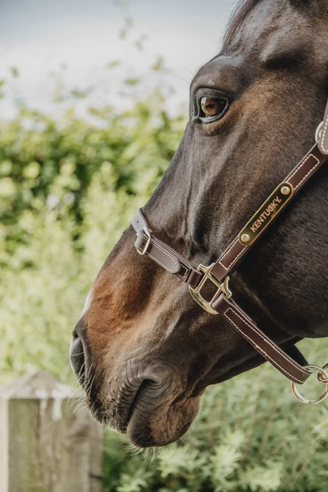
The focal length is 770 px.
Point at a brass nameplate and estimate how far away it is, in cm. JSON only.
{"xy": [265, 214], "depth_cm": 111.5}
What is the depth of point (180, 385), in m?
1.290
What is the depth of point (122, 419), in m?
1.346
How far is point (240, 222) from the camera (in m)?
1.142
